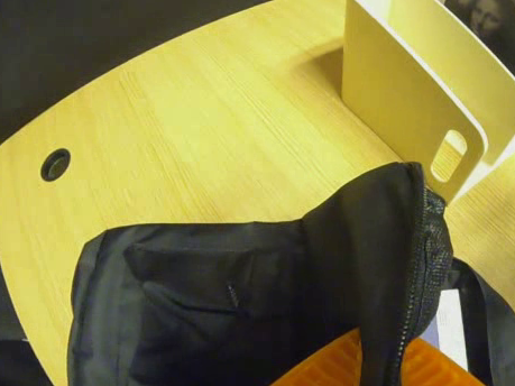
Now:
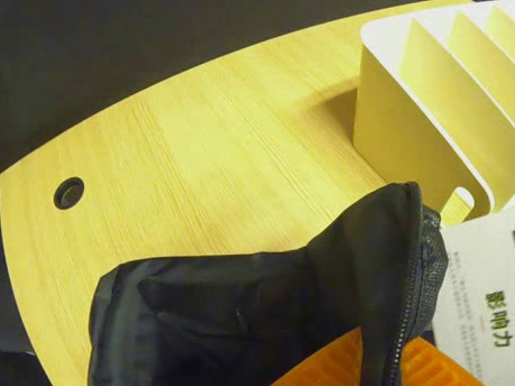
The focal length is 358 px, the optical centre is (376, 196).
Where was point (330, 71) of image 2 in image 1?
[317, 31]
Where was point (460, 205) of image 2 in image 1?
[451, 154]
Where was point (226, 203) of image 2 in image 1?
[213, 163]
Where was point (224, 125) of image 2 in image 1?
[211, 87]
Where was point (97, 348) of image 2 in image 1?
[78, 319]
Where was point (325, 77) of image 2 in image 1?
[312, 37]
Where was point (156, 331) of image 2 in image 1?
[141, 302]
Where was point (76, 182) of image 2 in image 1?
[63, 153]
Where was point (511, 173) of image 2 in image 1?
[506, 121]
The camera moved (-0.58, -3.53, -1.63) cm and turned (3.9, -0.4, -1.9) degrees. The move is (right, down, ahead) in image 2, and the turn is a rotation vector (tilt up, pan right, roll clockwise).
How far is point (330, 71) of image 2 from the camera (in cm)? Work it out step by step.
In image 1: (317, 31)
Lens distortion: too large to triangulate
Depth by eye: about 57.4 cm
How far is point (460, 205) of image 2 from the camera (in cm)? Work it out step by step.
In image 1: (451, 154)
Lens distortion: too large to triangulate
Depth by eye: about 38.0 cm
